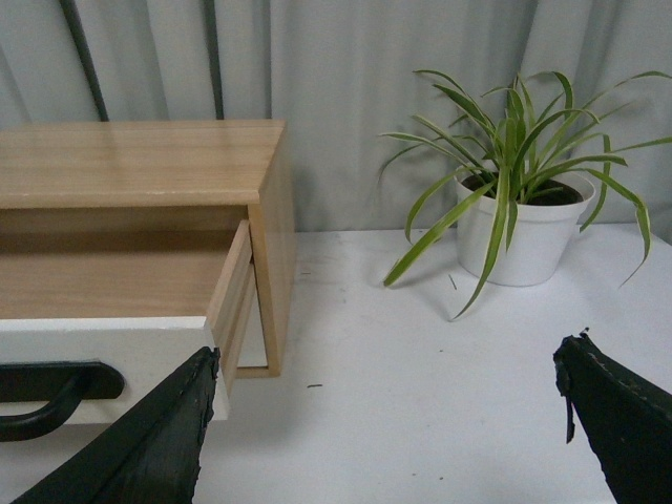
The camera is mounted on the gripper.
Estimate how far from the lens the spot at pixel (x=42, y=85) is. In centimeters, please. 54.7 centimeters, roughly.
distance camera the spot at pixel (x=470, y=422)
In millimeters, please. Around 388 millimeters.
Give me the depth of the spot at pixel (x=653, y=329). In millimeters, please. Roughly 494 millimeters from the viewpoint.
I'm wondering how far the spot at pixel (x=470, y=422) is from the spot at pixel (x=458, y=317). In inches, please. Somewhere around 6.0 inches.
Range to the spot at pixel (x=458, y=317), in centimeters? Somewhere near 51.6 centimeters.
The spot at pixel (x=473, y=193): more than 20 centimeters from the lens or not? yes
